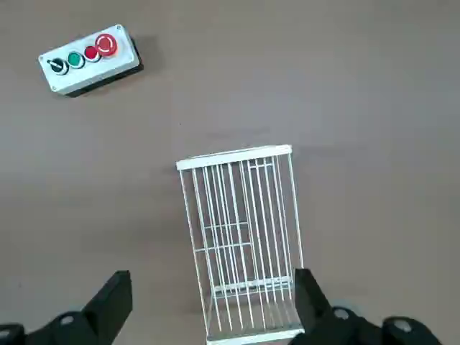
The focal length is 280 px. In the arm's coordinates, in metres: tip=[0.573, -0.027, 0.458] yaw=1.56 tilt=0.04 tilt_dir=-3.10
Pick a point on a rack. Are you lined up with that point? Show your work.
Rack: at (240, 244)
Going straight down, the gripper lands at: (228, 182)
Offset right in the picture ≈ 0.024 m
Offset up in the picture ≈ -0.109 m
Picture right, in the arm's axes = (cos(yaw), sin(yaw)) = (cos(1.56), sin(1.56)) = (0.011, 1.000)
Picture up, in the arm's axes = (-sin(yaw), cos(yaw)) = (-1.000, 0.011)
Move = offset right · picture right + offset up · picture up = 0.024 · (0.011, 1.000) + (-0.109) · (-1.000, 0.011) = (0.109, 0.023) m
Target = tip + move = (0.573, -0.027) + (0.109, 0.023) = (0.682, -0.004) m
Distance to move = √(0.109² + 0.023²) = 0.111 m
Lined up (within 0.02 m)? 0.111 ≥ 0.02, so no
